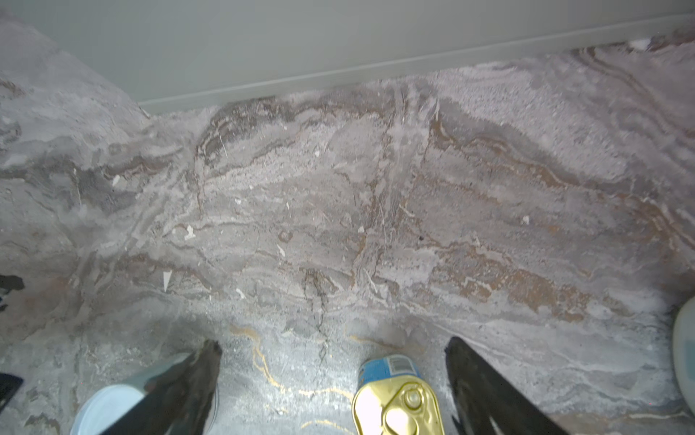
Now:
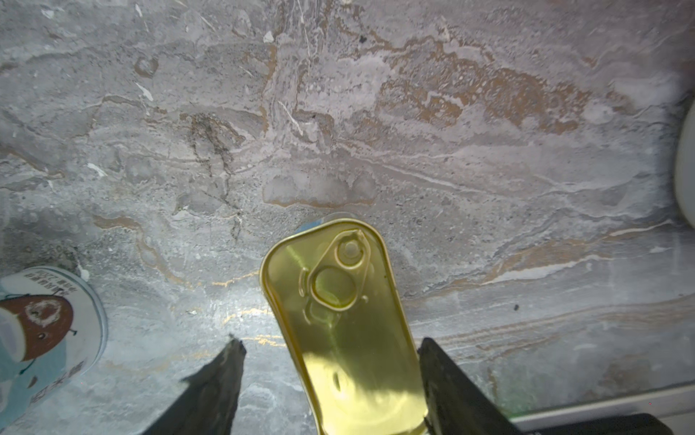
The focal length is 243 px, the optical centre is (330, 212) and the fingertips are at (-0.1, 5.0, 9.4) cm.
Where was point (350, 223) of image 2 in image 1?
[414, 379]
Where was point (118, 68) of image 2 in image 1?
[268, 235]
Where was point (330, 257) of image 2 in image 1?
[398, 400]
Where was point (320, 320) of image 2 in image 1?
out of view
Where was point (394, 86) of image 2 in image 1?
[441, 270]
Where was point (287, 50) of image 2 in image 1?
[372, 238]
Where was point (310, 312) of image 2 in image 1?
out of view
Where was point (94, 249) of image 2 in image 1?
[224, 348]
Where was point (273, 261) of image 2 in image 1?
[359, 397]
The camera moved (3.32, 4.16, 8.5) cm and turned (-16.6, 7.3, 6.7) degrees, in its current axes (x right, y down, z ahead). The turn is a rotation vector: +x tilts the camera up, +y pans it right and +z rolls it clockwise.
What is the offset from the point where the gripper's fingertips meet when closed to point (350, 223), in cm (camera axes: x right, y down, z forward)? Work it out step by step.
Same point in image 1: (414, 379)
Lens distortion: small, but non-square pixels can throw off triangulation
Depth by eye ≈ 10.1 cm
Right of the camera = (x - centre x) · depth / focal length = (350 - 330) · 10.1 / 243 = 0.8 cm
Down from the camera = (y - centre y) · depth / focal length = (223 - 212) · 10.1 / 243 = 0.5 cm
Offset = (right, down, depth) - fingertips = (0.8, 0.5, 10.1) - (-0.1, 5.0, 9.4) = (0.9, -4.5, 0.7) cm
Between the fingers? no
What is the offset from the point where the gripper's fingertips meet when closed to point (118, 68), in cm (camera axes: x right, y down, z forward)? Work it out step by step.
Same point in image 1: (268, 235)
Lens distortion: small
With the camera's turn undone = (268, 235) rotated by (16.6, -7.3, -6.7) degrees = (232, 173)
Disparity in x = 232 - 118 = 114 px
Pixels from centre = 232 - 330 = -98 px
Depth = (focal length · move right - pixels from centre · move ahead) / disparity = (243 · 3.32 - (-98) · 8.5) / 114 = (806.76 - (-833)) / 114 = 1639.76 / 114 = 14.4 cm
Right of the camera ≈ -12.6 cm
Down from the camera ≈ -8.0 cm
Offset = (right, down, depth) - fingertips = (-12.6, -8.0, 14.4) - (-0.1, 5.0, 9.4) = (-12.5, -13.0, 5.0) cm
Between the fingers? no
